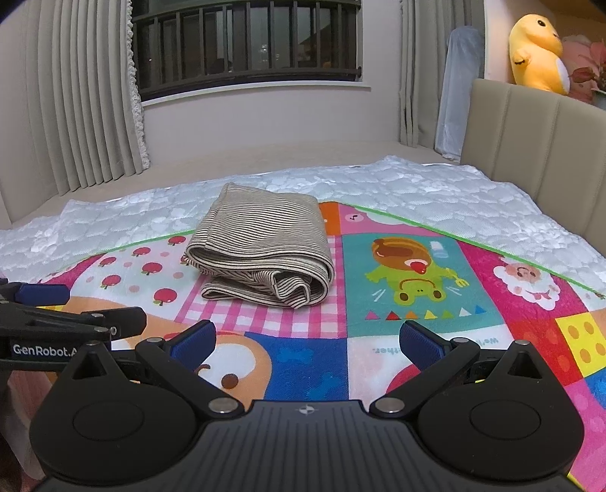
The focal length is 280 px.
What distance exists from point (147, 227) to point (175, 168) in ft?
2.99

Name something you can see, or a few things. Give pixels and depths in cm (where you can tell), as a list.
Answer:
- beige striped garment [261, 249]: 31.3 cm
- beige padded headboard [537, 144]
- colourful play mat [412, 272]: 35.7 cm
- white quilted bed cover [455, 190]: 62.1 cm

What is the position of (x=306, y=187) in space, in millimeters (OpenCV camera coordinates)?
(4, -151, 616)

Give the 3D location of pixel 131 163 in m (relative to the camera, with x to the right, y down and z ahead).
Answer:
(-0.930, -0.493, 1.253)

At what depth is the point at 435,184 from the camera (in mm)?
637

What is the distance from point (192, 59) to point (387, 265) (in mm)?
1584

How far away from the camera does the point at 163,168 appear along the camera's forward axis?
1294 mm

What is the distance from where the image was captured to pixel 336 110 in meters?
1.47

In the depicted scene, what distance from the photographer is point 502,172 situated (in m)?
0.69

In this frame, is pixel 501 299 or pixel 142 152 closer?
pixel 501 299

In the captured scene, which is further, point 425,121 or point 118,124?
point 425,121

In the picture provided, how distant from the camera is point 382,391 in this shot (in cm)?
22.4

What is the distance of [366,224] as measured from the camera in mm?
458

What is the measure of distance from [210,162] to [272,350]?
1.23 metres

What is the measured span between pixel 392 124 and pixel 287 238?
157.9 centimetres

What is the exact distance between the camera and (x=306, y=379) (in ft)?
0.79

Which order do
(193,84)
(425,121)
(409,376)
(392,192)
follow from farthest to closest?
(425,121) > (193,84) > (392,192) > (409,376)

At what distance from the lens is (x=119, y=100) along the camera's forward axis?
1.05 metres
